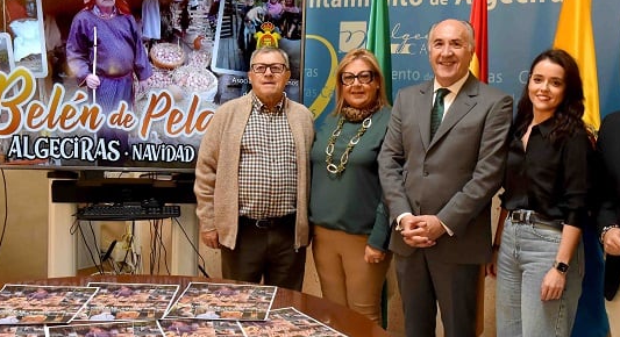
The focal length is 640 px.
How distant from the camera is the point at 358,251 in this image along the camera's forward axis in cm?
265

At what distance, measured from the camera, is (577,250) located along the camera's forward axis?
2.13 m

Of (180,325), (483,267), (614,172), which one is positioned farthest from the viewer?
(483,267)

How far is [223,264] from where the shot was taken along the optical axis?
2893mm

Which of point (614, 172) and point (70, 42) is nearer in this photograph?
point (614, 172)

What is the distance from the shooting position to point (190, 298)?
1.91m

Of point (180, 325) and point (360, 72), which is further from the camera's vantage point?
point (360, 72)

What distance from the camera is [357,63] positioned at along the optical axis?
263 centimetres

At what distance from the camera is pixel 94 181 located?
3275 millimetres

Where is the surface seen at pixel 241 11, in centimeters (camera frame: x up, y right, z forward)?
(79, -34, 324)

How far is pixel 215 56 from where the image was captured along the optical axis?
324cm

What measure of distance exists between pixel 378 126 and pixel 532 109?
2.06 feet

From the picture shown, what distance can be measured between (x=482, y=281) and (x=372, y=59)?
99 cm

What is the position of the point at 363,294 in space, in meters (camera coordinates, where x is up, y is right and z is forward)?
(-0.52, 0.22, 2.67)

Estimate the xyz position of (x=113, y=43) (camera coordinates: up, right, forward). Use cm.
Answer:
(61, -95, 318)

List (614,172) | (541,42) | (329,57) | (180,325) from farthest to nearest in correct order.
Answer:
(329,57) > (541,42) > (614,172) > (180,325)

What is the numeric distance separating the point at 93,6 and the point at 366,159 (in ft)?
5.20

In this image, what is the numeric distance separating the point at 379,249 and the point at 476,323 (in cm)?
46

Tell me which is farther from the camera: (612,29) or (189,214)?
(189,214)

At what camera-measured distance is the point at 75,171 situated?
3.31 metres

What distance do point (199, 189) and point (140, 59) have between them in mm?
794

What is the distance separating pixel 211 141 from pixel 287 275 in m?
0.68

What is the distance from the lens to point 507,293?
2.24m
